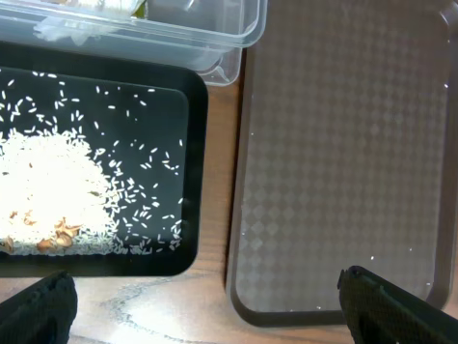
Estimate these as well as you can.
What is the distance that the fingertips are from the black tray at column 169, row 122?
(1) 240 millimeters
(2) 123 millimeters
Answer:
1
